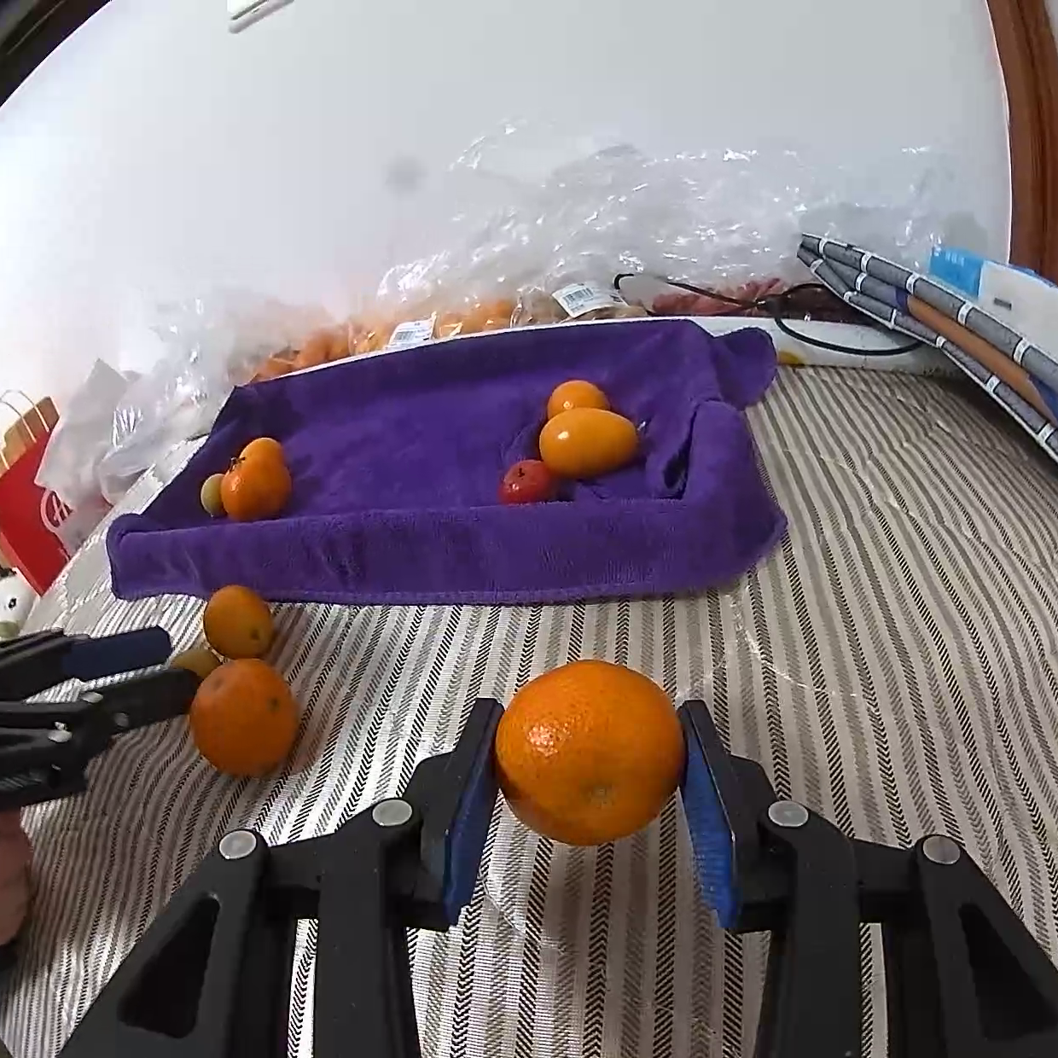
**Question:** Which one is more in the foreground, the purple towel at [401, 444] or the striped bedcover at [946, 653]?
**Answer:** striped bedcover

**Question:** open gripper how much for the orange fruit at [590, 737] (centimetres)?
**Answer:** 3.8

